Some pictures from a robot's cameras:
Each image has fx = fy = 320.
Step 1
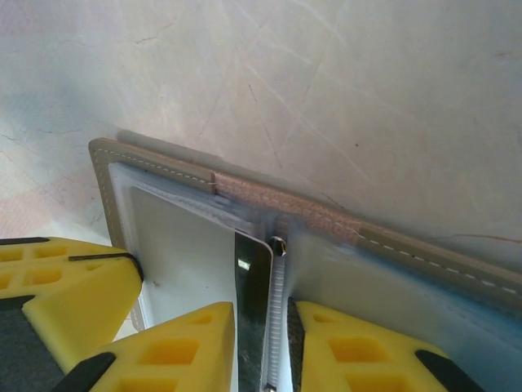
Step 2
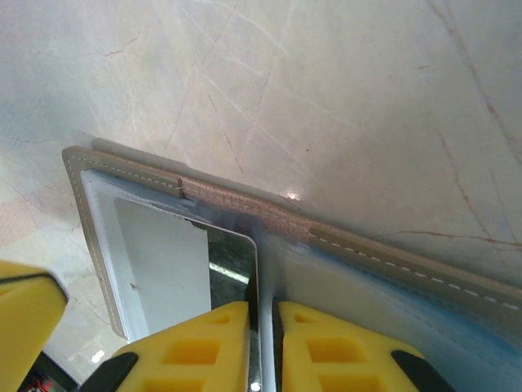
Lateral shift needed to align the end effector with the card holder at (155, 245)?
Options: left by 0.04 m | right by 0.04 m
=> left by 0.04 m
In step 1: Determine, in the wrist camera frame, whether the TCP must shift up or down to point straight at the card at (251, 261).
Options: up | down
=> up
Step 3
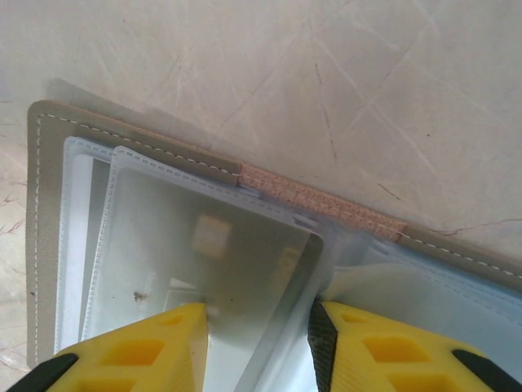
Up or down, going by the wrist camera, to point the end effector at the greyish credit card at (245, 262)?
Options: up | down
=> up
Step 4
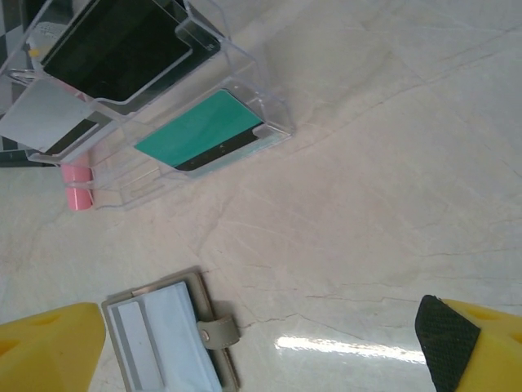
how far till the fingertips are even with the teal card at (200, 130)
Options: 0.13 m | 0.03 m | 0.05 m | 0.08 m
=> 0.13 m
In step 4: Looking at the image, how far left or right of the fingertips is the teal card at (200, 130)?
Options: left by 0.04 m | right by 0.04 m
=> left by 0.04 m
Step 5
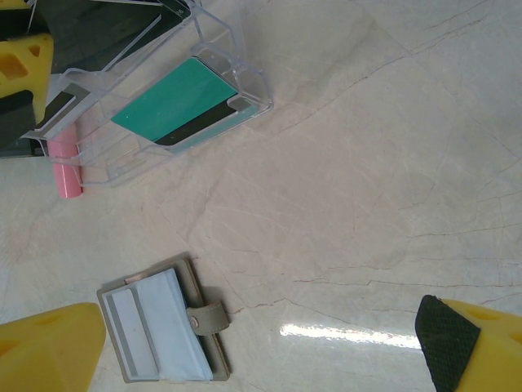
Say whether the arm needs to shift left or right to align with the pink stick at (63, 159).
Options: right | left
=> left
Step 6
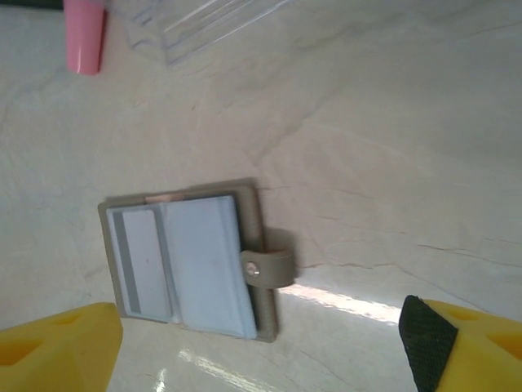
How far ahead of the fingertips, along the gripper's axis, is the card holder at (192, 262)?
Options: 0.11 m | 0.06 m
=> 0.11 m
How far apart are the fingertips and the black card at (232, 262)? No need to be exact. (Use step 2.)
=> 0.02 m
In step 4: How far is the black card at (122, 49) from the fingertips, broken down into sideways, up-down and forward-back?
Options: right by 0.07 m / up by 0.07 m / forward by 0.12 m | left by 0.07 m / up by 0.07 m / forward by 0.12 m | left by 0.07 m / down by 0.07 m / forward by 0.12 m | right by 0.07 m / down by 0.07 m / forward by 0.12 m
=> left by 0.07 m / up by 0.07 m / forward by 0.12 m
